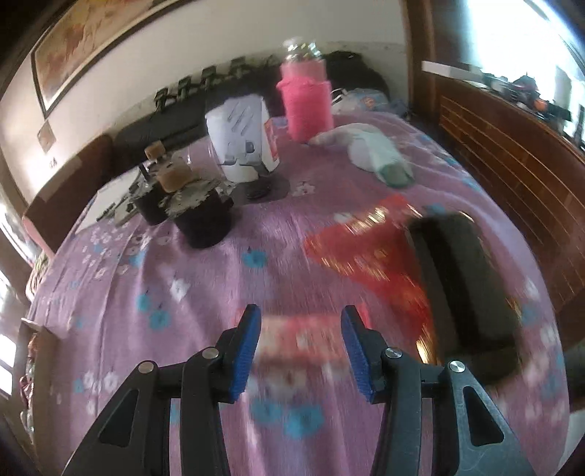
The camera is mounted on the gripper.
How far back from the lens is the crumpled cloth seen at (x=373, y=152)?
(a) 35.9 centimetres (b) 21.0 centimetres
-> b
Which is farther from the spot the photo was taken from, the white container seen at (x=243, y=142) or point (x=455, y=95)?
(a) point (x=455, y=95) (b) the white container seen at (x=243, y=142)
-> a
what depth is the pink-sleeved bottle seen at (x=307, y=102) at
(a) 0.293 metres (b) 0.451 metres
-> a
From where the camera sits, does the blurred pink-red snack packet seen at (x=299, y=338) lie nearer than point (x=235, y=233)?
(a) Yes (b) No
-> a
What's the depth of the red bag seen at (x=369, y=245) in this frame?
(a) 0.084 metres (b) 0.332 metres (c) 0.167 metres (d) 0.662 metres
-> c
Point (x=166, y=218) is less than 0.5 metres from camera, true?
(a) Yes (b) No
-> a
